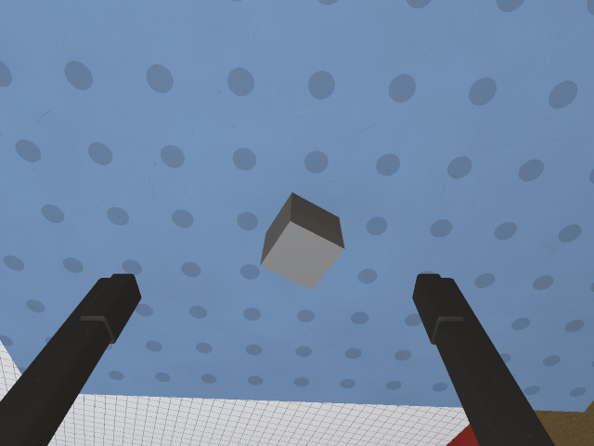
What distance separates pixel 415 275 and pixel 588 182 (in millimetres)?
98

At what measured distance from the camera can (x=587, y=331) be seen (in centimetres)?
22.4

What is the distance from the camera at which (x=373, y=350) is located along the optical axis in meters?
0.24

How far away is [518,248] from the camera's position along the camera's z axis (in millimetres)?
190

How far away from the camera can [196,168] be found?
16.9 centimetres

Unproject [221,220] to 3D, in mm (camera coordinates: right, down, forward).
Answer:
(-42, -1, 184)

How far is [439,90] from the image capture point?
148 mm

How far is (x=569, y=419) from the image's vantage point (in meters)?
1.82

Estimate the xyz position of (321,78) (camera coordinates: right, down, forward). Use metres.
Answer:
(0.011, -0.063, 0.146)

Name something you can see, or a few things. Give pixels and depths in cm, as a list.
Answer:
- cube (302, 242): 15.5 cm

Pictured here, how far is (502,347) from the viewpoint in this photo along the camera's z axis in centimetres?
23.3

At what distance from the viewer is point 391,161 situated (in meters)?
0.17

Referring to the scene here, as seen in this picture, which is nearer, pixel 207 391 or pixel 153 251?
pixel 153 251

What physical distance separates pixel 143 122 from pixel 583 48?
19.4cm

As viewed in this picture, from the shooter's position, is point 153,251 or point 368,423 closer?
point 153,251

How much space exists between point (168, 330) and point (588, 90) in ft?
0.88

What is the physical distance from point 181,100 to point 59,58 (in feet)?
0.17

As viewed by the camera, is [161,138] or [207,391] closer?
[161,138]
